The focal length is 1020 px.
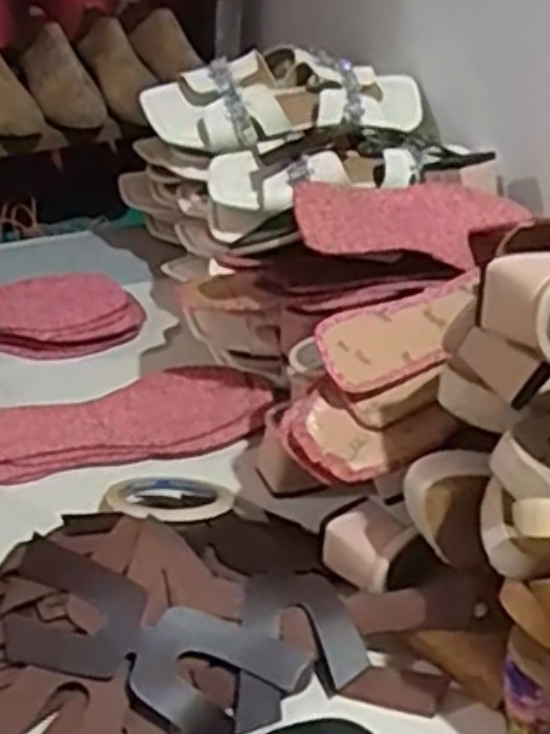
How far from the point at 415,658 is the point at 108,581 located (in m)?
0.222

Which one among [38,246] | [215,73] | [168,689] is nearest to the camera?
[168,689]

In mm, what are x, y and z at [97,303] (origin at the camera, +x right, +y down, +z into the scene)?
(-176, -63, 1003)

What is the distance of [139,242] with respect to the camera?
3.748ft

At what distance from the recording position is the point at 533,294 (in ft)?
1.845

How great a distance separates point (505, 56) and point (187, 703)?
2.351 ft

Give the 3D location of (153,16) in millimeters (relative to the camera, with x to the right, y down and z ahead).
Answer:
(-160, -457, 1347)

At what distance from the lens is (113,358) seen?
96.9 cm

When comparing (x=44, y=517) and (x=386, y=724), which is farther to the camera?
(x=44, y=517)

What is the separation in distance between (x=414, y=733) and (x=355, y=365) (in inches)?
9.85

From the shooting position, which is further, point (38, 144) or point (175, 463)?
point (38, 144)

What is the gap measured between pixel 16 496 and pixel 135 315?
24.9cm

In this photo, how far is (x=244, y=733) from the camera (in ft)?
2.180

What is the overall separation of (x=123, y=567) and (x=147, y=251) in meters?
0.515

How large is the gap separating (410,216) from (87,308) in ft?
1.152

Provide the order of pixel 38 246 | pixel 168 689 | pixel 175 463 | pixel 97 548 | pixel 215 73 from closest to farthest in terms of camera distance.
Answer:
pixel 168 689 → pixel 97 548 → pixel 175 463 → pixel 215 73 → pixel 38 246

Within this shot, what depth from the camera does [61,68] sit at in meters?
1.226

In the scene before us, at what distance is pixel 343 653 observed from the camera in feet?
2.288

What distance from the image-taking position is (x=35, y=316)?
963 millimetres

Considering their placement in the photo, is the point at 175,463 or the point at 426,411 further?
the point at 175,463

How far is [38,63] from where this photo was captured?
1.245 metres

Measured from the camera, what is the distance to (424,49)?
3.510 feet

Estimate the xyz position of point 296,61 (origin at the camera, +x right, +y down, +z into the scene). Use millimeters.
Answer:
(21, -300, 1020)
